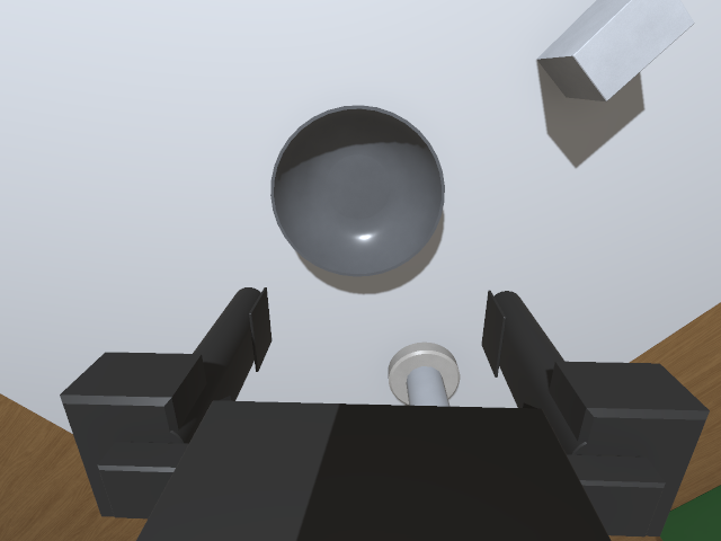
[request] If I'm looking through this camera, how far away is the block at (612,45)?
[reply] ~318 mm
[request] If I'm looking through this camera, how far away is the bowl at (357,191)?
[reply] ~439 mm
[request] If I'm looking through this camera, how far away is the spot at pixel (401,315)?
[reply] ~507 mm
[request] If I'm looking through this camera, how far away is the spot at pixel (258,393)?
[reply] ~560 mm
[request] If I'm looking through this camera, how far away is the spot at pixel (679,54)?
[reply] ~388 mm
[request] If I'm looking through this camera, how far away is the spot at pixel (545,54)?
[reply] ~376 mm
